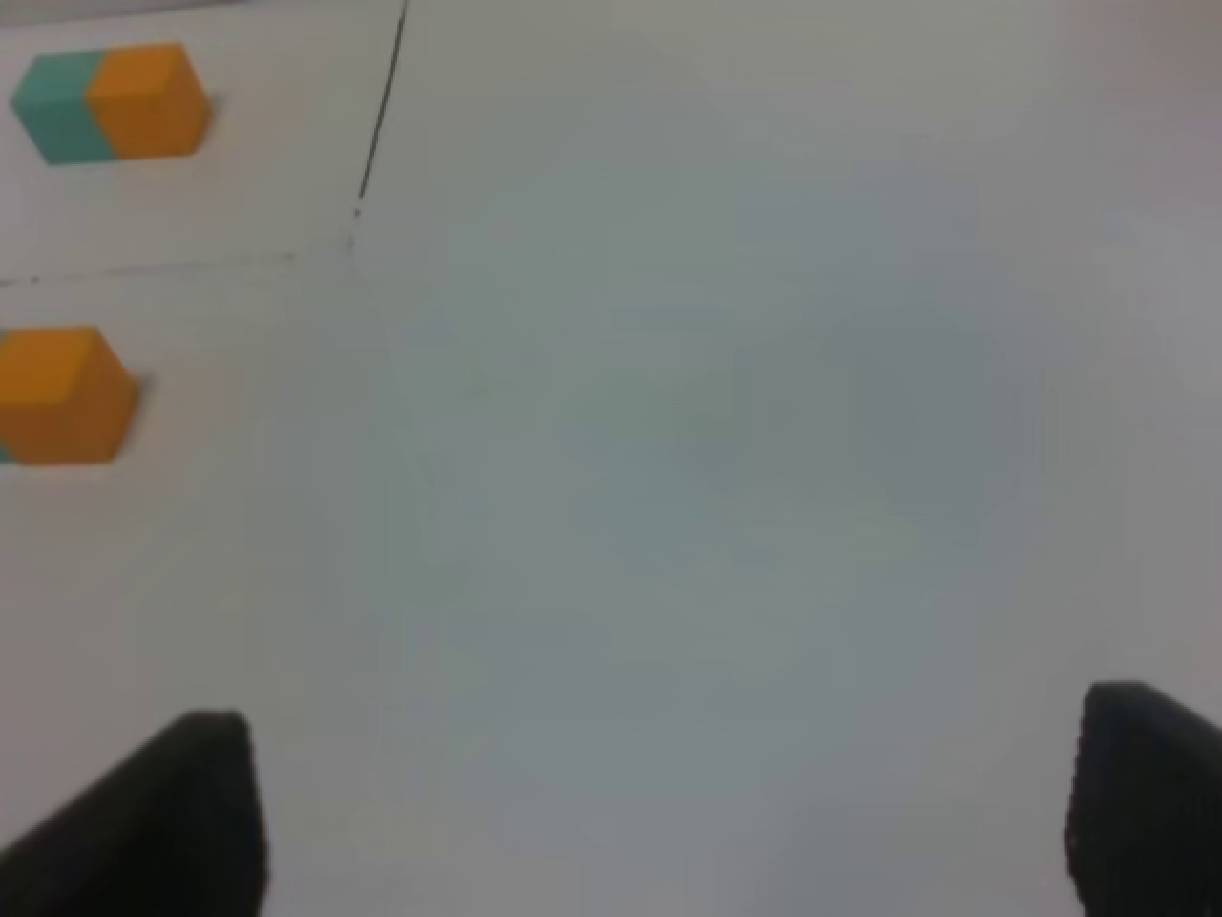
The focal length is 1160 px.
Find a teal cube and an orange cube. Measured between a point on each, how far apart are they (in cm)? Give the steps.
Teal cube: pixel (48, 104), depth ≈ 57.5 cm
Orange cube: pixel (146, 100), depth ≈ 57.1 cm
Difference across the image ≈ 4.9 cm
Depth difference = 57.5 - 57.1 = 0.4 cm
Total distance = √(difference across the image² + depth difference²) = √(4.9² + 0.4²) = 4.9 cm
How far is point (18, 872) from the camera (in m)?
0.087
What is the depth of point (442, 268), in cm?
52.3
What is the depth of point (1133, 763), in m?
0.106
